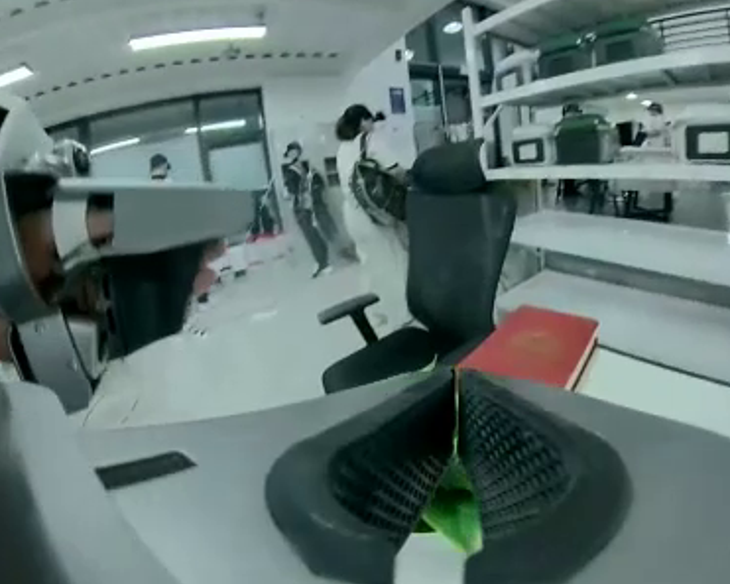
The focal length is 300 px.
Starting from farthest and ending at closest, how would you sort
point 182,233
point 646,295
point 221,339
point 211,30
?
1. point 221,339
2. point 211,30
3. point 646,295
4. point 182,233

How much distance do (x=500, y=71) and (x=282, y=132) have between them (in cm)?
308.0

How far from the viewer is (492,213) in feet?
2.568

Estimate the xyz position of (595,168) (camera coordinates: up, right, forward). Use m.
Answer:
(0.508, 0.969, 0.931)

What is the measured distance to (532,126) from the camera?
1276 millimetres

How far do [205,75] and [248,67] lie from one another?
59.2 centimetres

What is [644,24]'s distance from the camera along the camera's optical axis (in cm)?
50.6

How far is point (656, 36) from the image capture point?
0.507 m

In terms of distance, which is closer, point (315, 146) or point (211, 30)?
point (211, 30)

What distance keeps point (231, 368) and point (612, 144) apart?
281.3 cm

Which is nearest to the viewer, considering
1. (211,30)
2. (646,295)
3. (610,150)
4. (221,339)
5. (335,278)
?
(610,150)

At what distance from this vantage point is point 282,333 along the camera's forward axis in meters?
2.592

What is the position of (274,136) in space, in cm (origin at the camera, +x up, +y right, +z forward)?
(189.6, -124.8, 354.4)

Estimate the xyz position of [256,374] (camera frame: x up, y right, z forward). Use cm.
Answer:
(-57.6, -75.5, 214.6)

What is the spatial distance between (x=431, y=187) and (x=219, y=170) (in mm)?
3853

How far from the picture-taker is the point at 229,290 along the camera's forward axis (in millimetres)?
3874

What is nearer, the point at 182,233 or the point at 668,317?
the point at 182,233

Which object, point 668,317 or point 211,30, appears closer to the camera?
point 668,317

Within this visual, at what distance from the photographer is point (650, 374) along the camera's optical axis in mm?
342

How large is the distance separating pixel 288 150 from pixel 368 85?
1.793 metres

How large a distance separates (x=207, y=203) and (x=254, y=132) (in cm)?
453.2

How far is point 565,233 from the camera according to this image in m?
1.374

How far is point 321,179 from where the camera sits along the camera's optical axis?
386.0 cm
